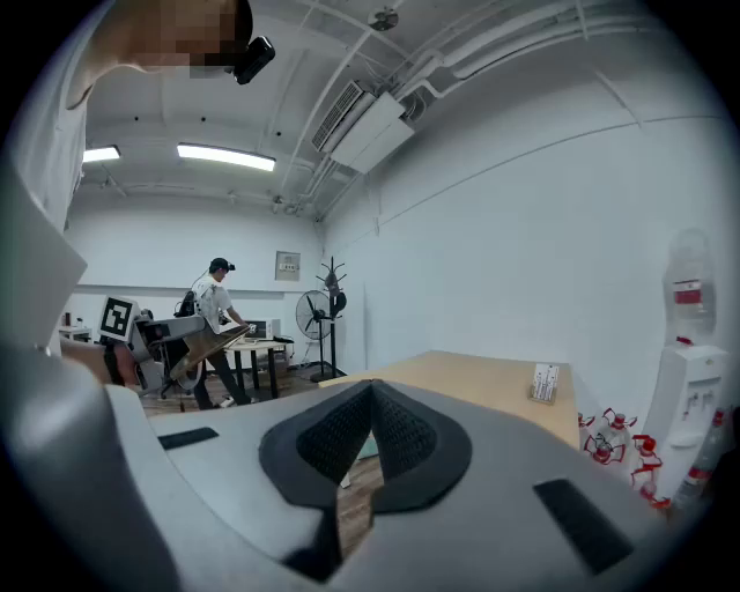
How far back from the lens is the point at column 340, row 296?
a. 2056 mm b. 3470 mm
a.
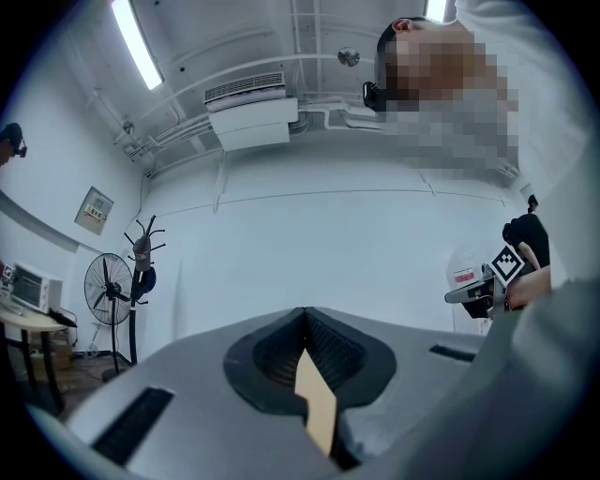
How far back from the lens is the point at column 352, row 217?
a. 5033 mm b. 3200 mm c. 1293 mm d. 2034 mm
c.
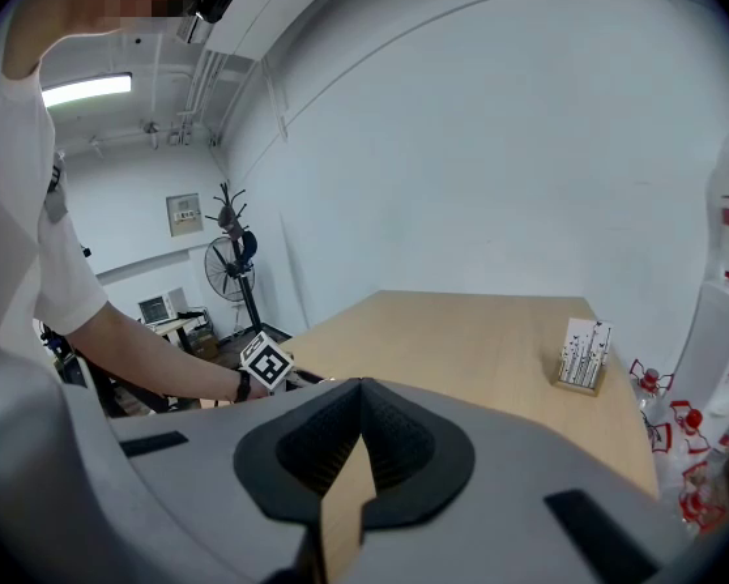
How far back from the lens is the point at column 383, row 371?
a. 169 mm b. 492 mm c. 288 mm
b.
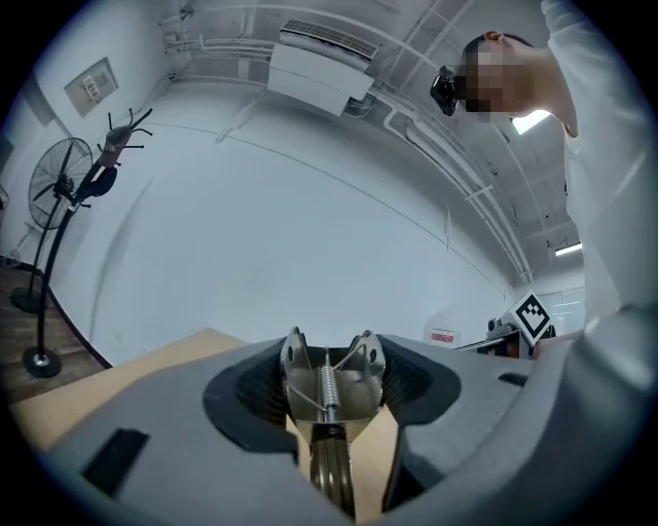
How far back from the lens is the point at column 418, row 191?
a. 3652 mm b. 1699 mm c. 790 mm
b.
